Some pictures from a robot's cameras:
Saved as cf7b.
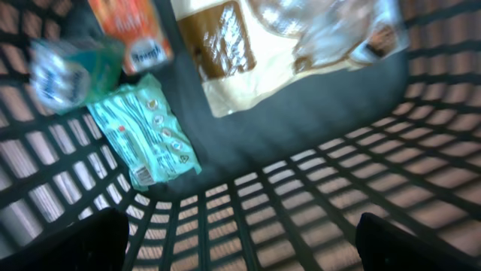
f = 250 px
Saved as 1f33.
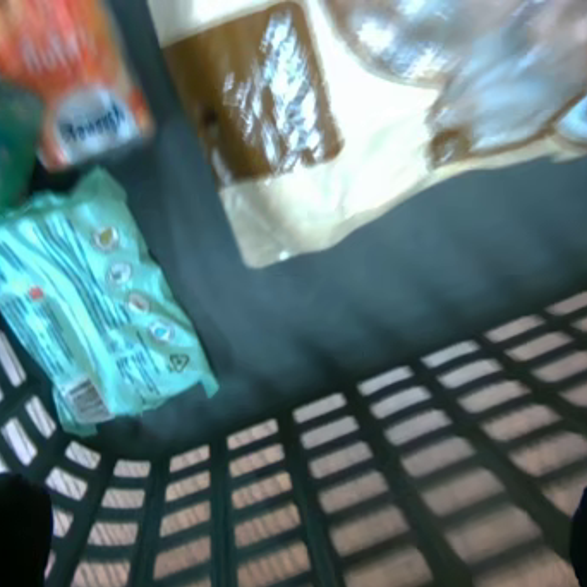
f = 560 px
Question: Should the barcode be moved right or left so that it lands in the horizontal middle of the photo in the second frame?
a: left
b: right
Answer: b

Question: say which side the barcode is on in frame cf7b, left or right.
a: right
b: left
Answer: b

